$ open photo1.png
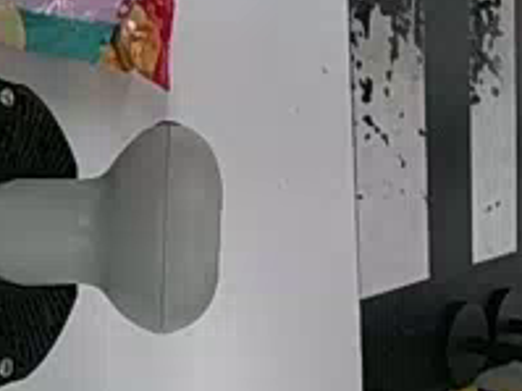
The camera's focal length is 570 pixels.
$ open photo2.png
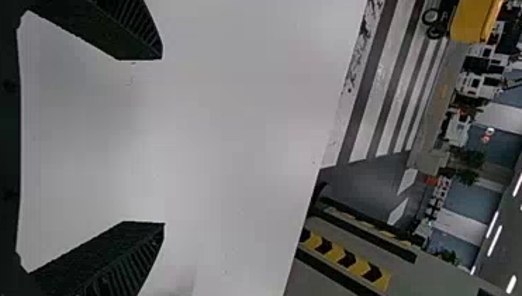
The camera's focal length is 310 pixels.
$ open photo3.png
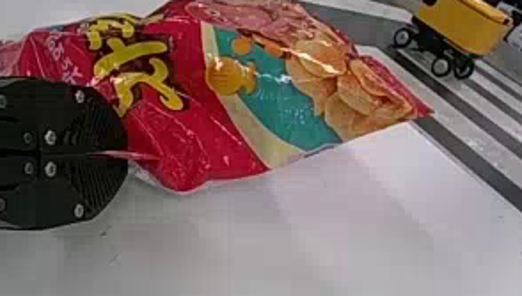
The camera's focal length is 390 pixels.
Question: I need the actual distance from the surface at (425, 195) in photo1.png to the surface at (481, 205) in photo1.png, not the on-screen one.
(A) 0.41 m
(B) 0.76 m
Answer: (A)

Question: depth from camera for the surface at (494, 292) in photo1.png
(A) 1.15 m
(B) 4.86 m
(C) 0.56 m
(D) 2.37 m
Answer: (D)

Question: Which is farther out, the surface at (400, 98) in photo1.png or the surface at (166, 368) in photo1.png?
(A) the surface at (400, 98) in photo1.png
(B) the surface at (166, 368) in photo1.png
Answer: (A)

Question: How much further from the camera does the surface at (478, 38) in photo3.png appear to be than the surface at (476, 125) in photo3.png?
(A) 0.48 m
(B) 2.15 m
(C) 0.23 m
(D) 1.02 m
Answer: (A)

